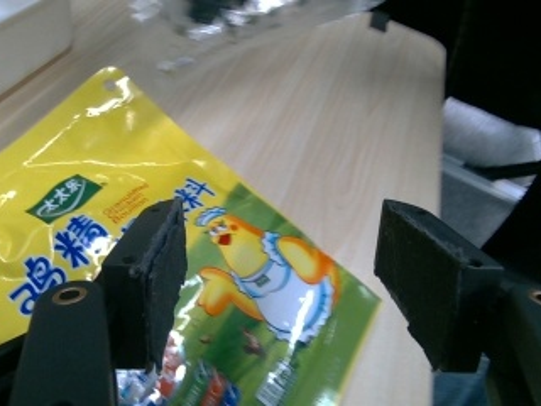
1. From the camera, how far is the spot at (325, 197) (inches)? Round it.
10 in.
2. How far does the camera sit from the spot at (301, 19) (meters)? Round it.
That's 0.22 m.
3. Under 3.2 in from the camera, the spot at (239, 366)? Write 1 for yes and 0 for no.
0
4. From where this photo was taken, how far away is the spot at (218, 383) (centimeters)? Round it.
Maybe 14 cm.
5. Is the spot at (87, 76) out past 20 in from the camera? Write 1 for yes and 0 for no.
0
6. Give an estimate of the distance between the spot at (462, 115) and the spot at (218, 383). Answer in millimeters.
Around 1676 mm, point to point.
